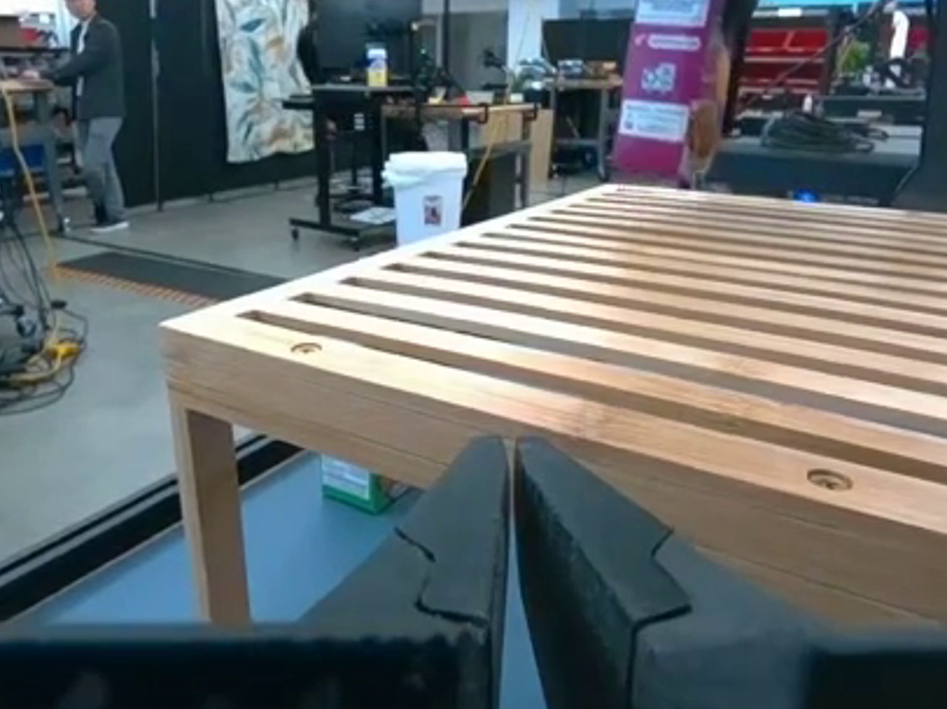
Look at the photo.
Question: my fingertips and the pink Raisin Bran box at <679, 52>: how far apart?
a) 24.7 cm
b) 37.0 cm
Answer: b

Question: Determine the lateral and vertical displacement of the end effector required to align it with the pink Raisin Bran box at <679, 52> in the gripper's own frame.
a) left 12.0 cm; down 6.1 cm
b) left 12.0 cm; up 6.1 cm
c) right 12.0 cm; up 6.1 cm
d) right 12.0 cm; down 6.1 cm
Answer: c

